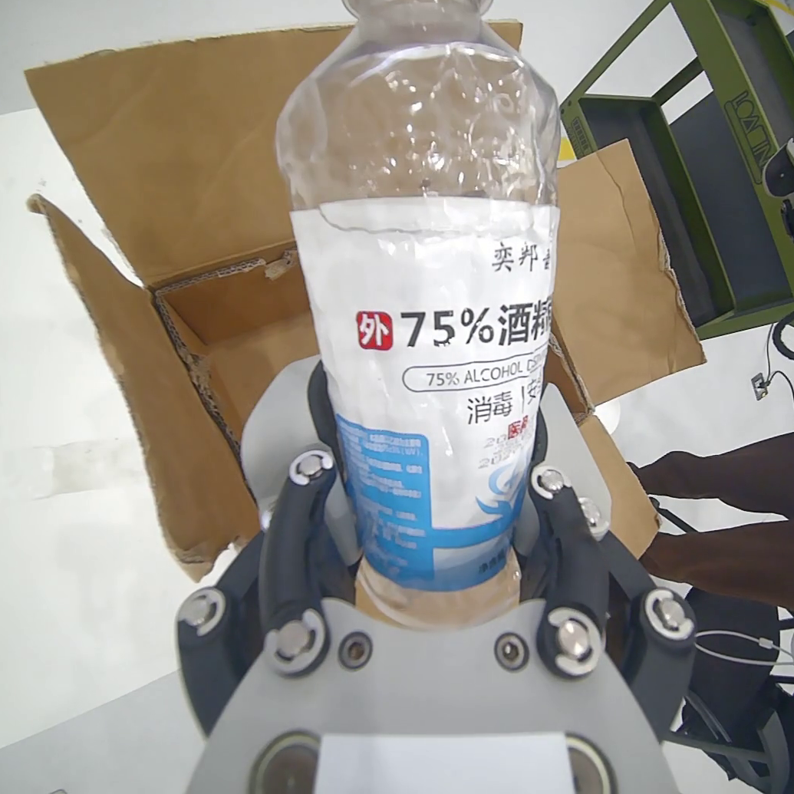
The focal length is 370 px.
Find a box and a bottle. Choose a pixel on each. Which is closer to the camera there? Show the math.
Box: at (165, 134), depth ~ 18.9 cm
Bottle: at (417, 148), depth ~ 6.4 cm
Comparison: 6.4 < 18.9
Closer to the camera: bottle
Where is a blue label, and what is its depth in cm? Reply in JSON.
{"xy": [387, 466], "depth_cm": 8.8}
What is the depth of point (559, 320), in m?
0.358
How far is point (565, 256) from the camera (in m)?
0.350
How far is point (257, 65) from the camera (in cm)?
19.2
